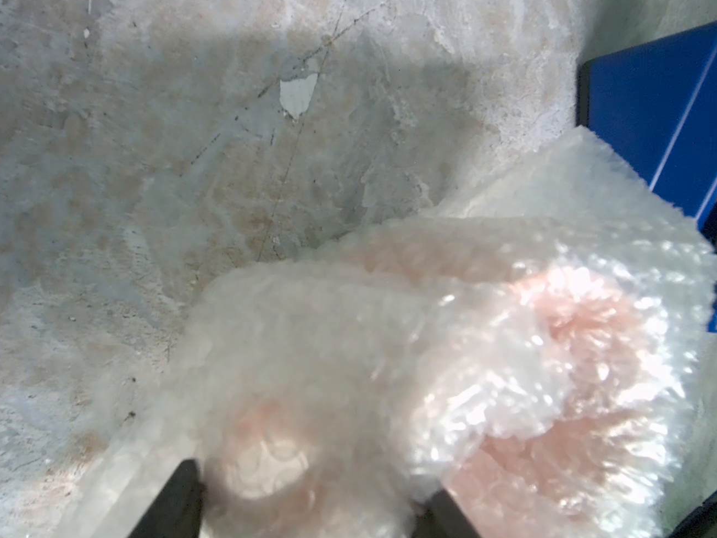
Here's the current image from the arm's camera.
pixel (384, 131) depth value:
181 mm
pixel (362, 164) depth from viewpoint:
177 mm
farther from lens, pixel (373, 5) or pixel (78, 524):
pixel (373, 5)
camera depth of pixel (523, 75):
222 mm
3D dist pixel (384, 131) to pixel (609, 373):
126 mm
